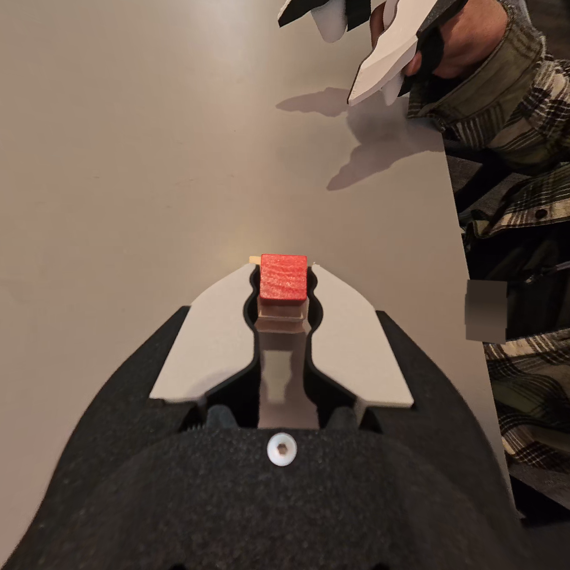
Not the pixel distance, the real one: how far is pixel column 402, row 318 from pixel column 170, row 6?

47.7 centimetres.

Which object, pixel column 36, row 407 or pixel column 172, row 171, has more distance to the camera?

Pixel column 172, row 171.

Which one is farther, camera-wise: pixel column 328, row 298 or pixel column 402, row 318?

Pixel column 402, row 318.

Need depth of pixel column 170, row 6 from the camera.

30.5 centimetres.

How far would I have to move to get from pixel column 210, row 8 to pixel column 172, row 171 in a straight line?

24.7 centimetres.

